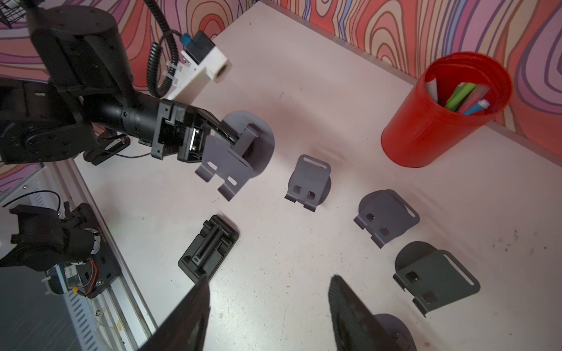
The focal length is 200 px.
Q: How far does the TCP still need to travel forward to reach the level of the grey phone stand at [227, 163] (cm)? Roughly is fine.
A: 15cm
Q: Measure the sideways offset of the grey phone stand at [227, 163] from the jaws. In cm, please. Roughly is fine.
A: left by 5cm
